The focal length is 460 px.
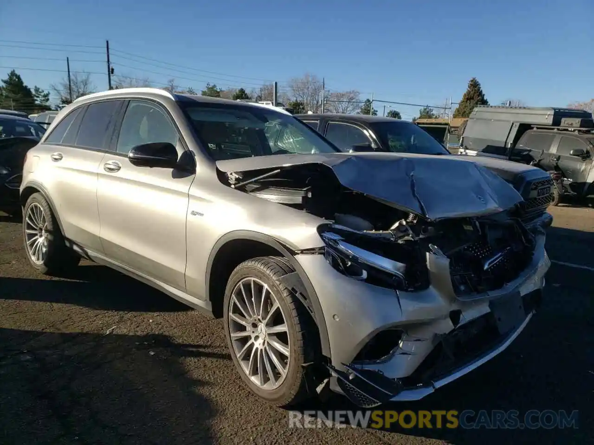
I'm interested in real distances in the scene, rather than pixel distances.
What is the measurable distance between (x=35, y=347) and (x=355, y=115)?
19.1ft

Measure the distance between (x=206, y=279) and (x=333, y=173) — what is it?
1131 mm

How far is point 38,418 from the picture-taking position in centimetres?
263

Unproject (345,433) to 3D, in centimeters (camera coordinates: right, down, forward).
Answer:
(28, 120, 262)

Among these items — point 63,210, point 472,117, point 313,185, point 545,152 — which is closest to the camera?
point 313,185

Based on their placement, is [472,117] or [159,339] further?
[472,117]

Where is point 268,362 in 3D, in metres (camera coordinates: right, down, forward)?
(-0.17, 0.85, 2.81)

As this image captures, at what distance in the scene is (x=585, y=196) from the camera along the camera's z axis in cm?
1177

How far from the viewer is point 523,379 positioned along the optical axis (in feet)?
10.5

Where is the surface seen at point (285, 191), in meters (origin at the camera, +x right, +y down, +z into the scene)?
(-0.07, -0.19, 2.93)

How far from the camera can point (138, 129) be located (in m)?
4.04

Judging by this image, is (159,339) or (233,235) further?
(159,339)

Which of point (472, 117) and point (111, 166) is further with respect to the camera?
point (472, 117)

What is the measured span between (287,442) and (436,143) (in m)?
6.01

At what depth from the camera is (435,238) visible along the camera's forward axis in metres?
2.81

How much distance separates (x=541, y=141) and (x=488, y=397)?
38.9 ft

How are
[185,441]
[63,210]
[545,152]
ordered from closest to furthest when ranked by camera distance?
[185,441]
[63,210]
[545,152]

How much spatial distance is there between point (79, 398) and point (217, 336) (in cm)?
118

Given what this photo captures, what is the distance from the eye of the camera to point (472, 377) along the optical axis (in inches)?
126

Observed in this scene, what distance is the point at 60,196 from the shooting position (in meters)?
4.65

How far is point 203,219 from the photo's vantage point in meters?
3.15

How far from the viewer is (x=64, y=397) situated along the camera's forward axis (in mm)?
2838

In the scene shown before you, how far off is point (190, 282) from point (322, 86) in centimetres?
2410
